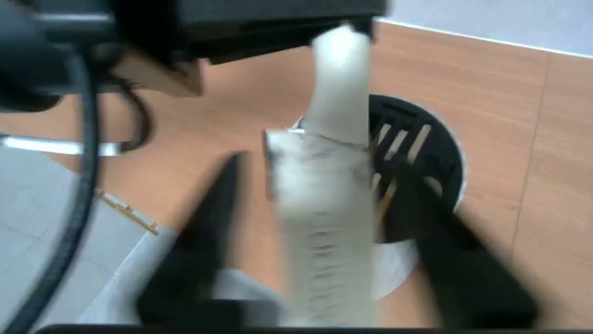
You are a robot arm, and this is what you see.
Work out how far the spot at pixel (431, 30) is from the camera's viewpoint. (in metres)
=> 0.622 m
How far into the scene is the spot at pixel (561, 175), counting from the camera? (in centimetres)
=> 43.8 cm
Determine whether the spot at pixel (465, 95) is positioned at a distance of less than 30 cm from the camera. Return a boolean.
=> false
